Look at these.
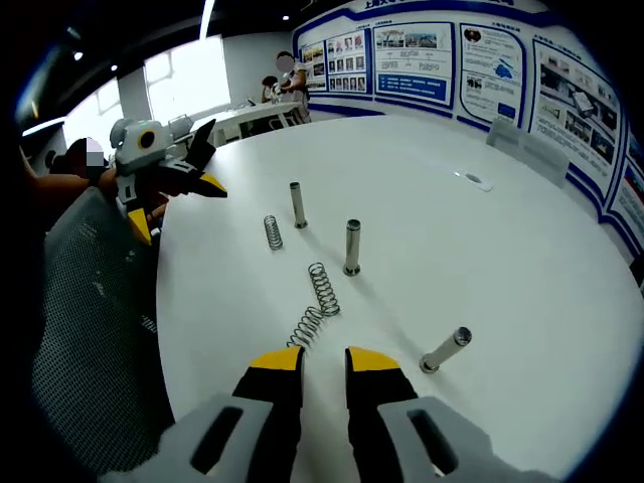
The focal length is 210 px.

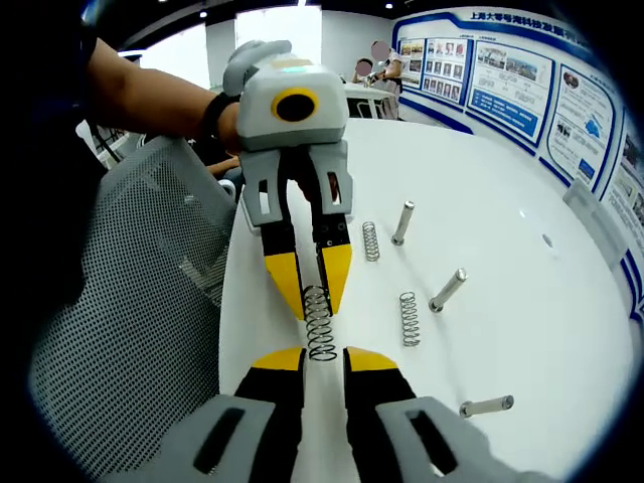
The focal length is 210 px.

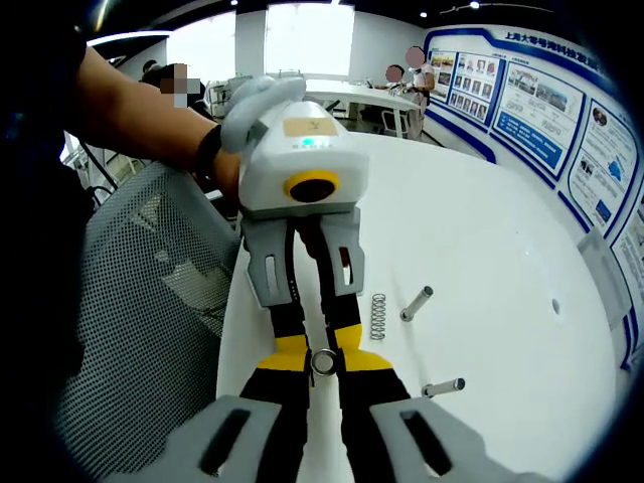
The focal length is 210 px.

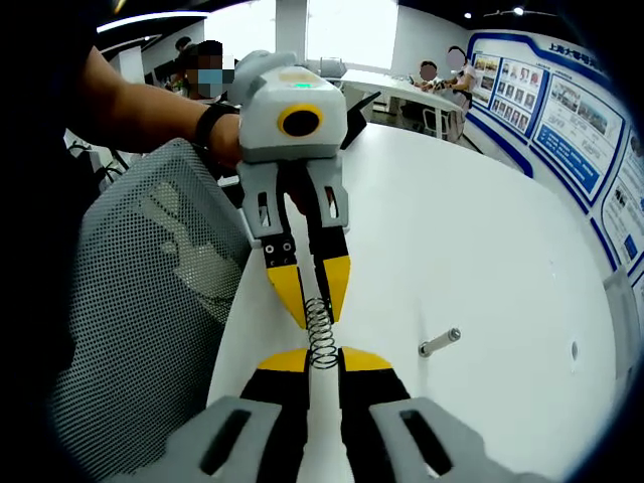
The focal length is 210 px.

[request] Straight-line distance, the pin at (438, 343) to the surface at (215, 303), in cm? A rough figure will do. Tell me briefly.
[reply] approx 24 cm
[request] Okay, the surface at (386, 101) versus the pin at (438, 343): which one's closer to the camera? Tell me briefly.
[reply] The pin at (438, 343), it seems.
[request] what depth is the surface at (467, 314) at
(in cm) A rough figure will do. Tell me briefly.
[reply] 21 cm, roughly.
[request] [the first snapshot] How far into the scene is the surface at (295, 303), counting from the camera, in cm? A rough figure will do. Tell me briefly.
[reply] Depth: 18 cm.
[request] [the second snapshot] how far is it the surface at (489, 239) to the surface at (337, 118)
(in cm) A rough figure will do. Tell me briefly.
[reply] Around 29 cm, point to point.
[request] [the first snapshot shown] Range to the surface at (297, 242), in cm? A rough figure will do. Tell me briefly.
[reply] 24 cm from the camera.
